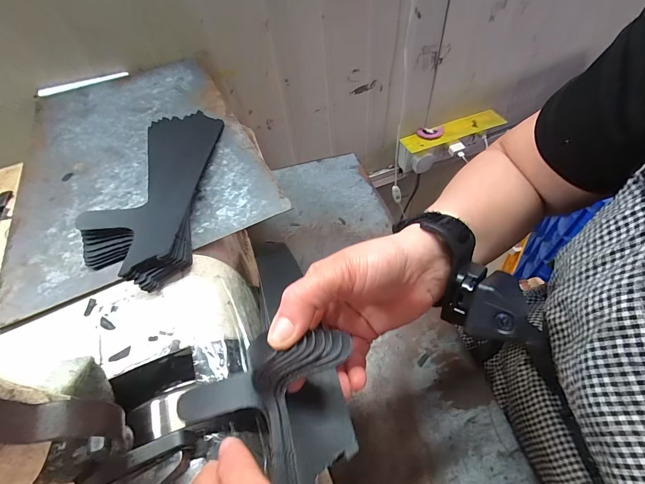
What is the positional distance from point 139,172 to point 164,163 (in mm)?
31

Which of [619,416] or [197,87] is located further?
[197,87]

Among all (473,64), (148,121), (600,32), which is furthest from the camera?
(600,32)

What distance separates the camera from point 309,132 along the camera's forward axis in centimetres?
69.4

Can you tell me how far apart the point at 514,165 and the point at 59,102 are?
0.602 metres

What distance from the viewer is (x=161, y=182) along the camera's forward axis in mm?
315

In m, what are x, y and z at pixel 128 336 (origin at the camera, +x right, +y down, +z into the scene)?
(-0.140, 0.068, 0.226)

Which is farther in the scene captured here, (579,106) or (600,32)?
(600,32)

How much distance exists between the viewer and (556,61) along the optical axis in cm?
82.8

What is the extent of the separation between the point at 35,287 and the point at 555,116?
44.7 centimetres

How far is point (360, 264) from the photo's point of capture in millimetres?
184

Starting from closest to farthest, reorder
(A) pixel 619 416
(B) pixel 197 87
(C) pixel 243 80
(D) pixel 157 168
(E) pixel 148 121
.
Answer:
(A) pixel 619 416, (D) pixel 157 168, (E) pixel 148 121, (B) pixel 197 87, (C) pixel 243 80

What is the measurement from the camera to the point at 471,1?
640 mm

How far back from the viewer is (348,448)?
0.159 metres

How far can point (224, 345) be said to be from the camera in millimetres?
227

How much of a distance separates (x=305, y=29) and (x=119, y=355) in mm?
505

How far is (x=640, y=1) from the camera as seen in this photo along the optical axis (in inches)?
30.79

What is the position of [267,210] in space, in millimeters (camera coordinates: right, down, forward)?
(-51, -29, 290)

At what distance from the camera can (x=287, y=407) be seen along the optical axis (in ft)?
0.542

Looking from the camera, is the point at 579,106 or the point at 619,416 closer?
the point at 619,416

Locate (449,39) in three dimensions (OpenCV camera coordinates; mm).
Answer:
(264, -423, 653)

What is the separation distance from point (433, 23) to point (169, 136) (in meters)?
0.561

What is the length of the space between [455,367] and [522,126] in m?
0.247
